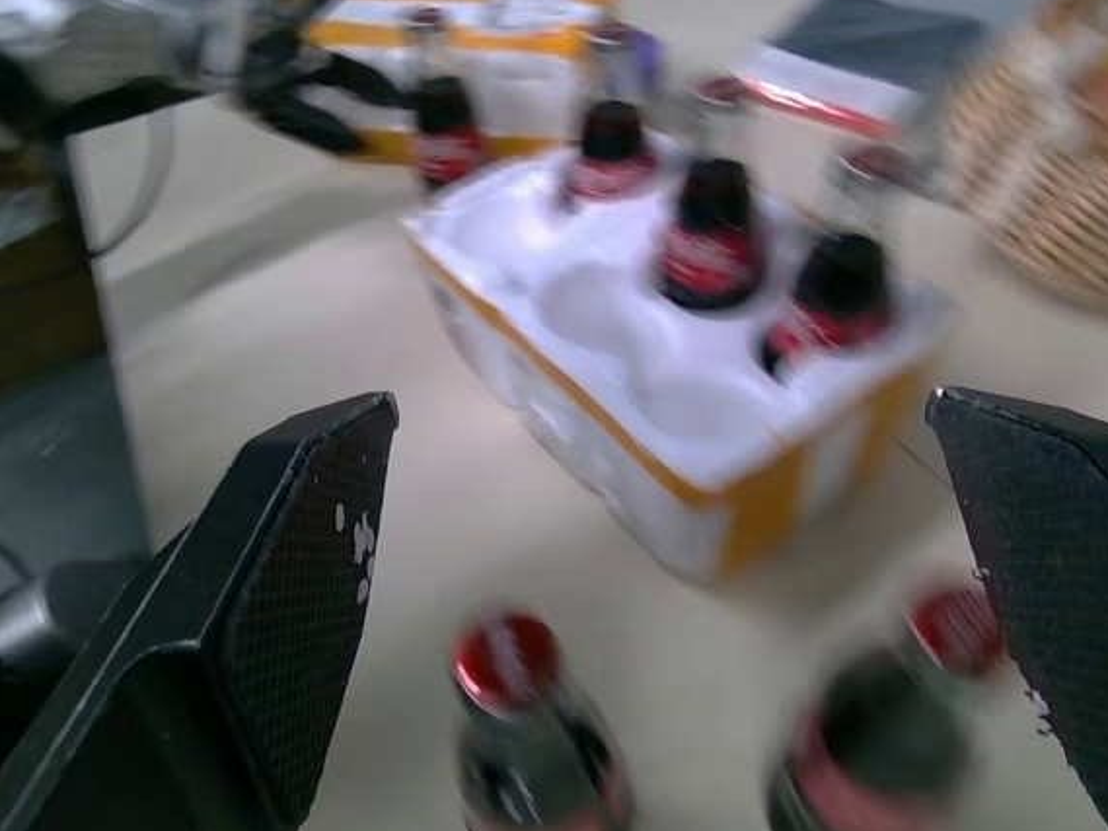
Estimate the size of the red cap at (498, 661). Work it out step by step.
Real size ≈ 2.6 cm
Endpoints: (454, 661), (559, 661)
Apparent size = 559 - 454 = 105 px
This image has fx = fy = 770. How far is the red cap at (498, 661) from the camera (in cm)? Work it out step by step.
Distance from the camera = focal length · real size / apparent size = 770 · 2.6 / 105 = 19.1 cm
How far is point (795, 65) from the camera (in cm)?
68.8
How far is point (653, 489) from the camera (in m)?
0.32
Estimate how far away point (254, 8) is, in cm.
45.1
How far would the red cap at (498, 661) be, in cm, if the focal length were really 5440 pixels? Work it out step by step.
Distance from the camera = focal length · real size / apparent size = 5440 · 2.6 / 105 = 134.7 cm
